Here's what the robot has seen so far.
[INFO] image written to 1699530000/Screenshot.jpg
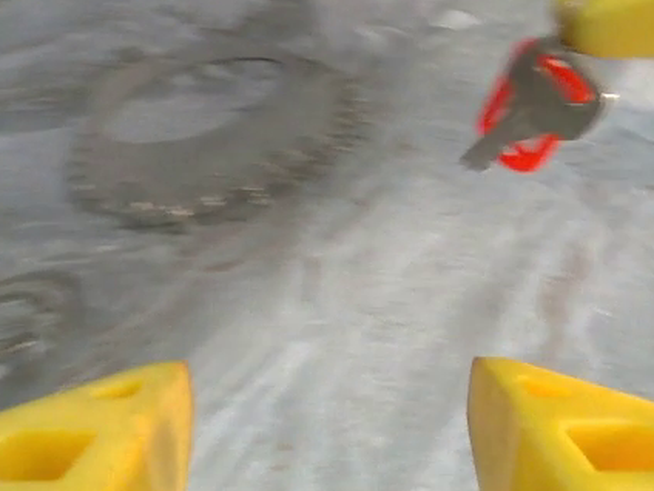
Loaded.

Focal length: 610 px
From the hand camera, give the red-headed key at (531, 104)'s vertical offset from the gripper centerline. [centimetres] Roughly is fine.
up by 2 cm
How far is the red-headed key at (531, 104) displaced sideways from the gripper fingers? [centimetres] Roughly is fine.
right by 5 cm
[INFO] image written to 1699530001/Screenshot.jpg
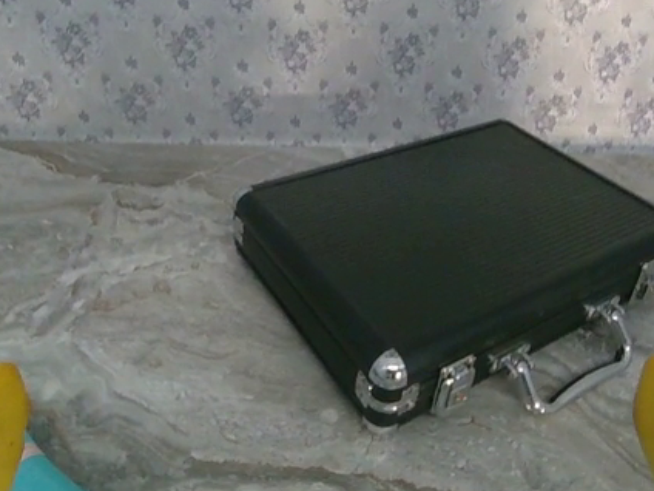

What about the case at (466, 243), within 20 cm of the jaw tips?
no
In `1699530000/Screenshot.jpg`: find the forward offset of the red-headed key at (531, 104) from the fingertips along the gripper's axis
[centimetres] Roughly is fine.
7 cm
